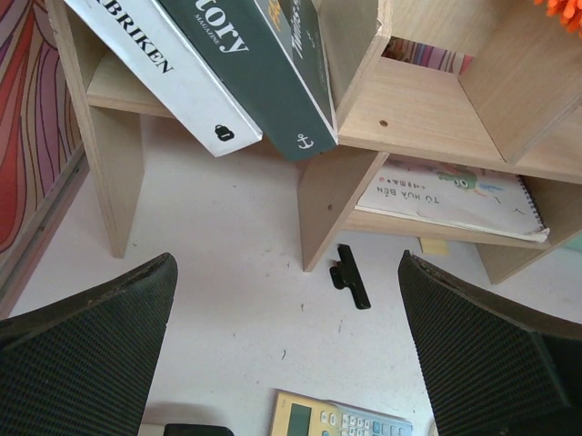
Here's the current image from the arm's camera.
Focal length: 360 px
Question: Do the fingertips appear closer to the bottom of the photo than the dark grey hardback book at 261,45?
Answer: Yes.

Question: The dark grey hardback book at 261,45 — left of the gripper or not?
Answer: Yes.

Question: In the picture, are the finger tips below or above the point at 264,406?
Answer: Above.

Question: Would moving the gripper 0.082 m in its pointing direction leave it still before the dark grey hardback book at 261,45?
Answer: Yes.

